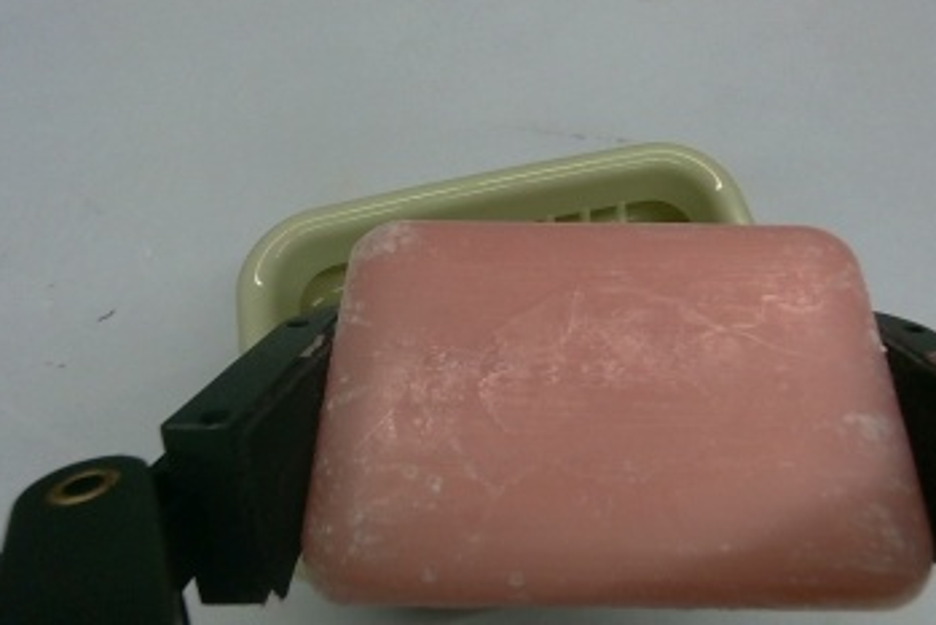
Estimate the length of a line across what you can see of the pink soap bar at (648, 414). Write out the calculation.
Physical size ≈ 7.3 cm
Edges: (323, 414), (897, 414)
Size in pixels = 897 - 323 = 574 px
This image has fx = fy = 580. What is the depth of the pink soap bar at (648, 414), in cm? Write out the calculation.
Distance from the camera = focal length · physical size / size in pixels = 580 · 7.3 / 574 = 7.4 cm
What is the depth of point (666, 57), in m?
0.206
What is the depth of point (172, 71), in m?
0.197
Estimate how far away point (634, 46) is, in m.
0.207
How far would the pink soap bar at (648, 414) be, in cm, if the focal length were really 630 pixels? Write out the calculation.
Distance from the camera = focal length · physical size / size in pixels = 630 · 7.3 / 574 = 8.0 cm
